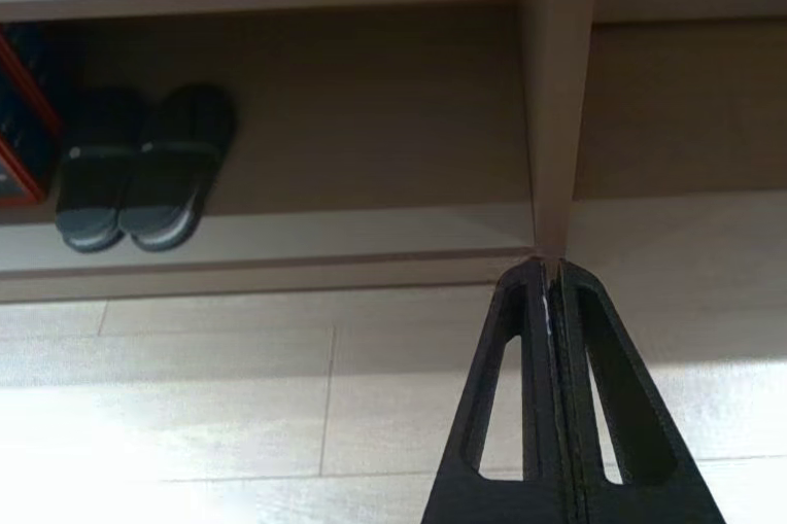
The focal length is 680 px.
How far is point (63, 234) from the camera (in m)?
0.824
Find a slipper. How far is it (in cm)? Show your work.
Pixel: (186, 136)
Edges: (139, 151), (213, 181)
Size in pixels = sqrt((213 - 139)^2 + (181 - 151)^2) = 80 px
Real size: about 10.4 cm
Depth = focal length * real size / size in pixels = 680 * 10.4 / 80 = 88.4 cm
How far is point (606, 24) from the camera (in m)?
1.091
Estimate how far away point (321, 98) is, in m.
0.958
